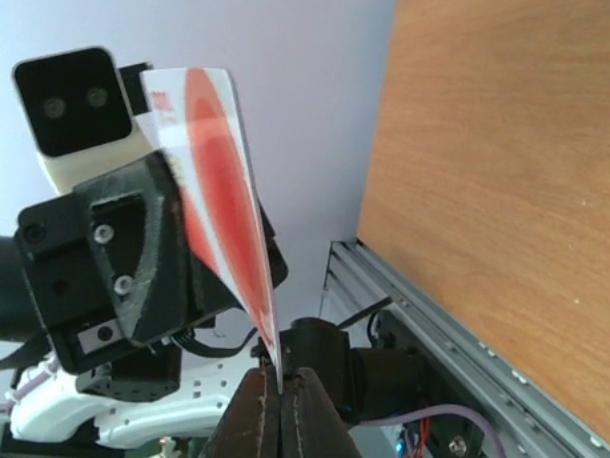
(1) What is the distance between point (564, 12) and point (40, 312), measured point to point? (Unit: mm) No need to be exact.
Solution: around 368 millimetres
(2) how far away is point (388, 344) from point (79, 388)
(Unit: mm) No need to be exact.
Solution: around 311 millimetres
(3) is point (564, 12) more distant from the lens than point (372, 192)
Solution: no
(4) how far is point (47, 272) from point (409, 7) in real life
(Unit: mm) No need to be exact.
Solution: around 528 millimetres
(5) From the camera, how far is point (40, 312)? (Unit: mm) No need to be exact.
Solution: around 198 millimetres
